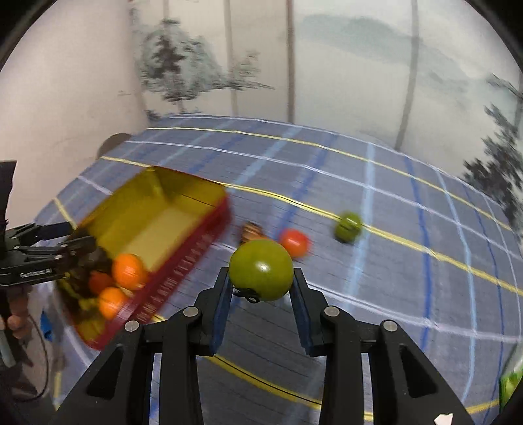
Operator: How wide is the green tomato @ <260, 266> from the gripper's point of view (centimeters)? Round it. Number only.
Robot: 4
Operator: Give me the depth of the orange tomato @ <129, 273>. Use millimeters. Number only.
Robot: 178
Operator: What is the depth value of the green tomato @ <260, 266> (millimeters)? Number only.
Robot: 100
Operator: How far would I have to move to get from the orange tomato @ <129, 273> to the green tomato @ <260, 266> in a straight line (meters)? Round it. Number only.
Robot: 0.16
